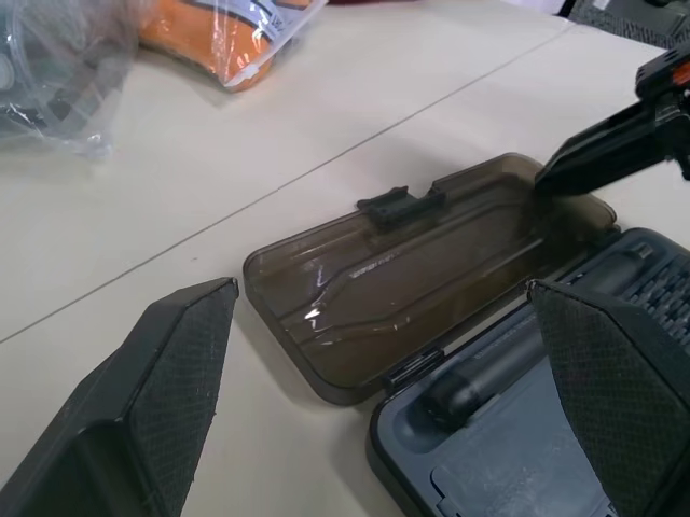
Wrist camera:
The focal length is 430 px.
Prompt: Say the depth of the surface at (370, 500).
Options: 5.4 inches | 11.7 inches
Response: 5.4 inches

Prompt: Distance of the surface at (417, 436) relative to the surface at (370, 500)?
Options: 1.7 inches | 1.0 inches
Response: 1.0 inches

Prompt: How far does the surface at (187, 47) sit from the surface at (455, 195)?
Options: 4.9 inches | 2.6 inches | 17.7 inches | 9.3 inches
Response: 9.3 inches

